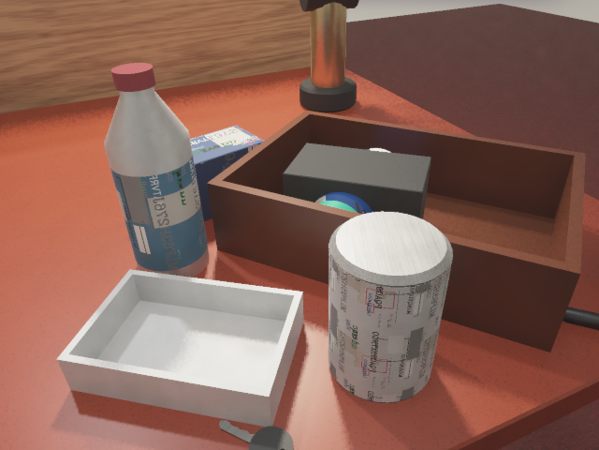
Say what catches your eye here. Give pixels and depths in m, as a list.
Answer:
- can (386, 304): 0.268 m
- bottle (155, 177): 0.373 m

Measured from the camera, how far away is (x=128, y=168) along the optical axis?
1.204ft

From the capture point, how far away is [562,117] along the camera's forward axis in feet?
8.881

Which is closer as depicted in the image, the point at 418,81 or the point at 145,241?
the point at 145,241

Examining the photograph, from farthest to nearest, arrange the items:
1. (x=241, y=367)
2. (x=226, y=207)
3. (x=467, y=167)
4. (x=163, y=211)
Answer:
1. (x=467, y=167)
2. (x=226, y=207)
3. (x=163, y=211)
4. (x=241, y=367)

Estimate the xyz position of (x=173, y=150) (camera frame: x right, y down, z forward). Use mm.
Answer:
(-98, -58, 371)

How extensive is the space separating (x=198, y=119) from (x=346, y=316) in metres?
0.561

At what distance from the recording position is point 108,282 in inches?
17.10

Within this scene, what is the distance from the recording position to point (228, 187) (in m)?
0.423

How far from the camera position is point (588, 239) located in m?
0.469

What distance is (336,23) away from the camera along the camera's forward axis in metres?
0.719

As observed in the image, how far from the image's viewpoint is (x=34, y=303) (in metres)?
0.414

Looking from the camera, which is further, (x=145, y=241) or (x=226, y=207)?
(x=226, y=207)

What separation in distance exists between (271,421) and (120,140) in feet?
0.756

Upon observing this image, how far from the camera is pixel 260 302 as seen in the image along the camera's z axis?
37.8cm

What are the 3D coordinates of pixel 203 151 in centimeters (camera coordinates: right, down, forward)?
(-10.1, -7.7, 50.1)

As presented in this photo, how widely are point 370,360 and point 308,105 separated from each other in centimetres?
55.9

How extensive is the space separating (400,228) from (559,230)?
0.656 ft
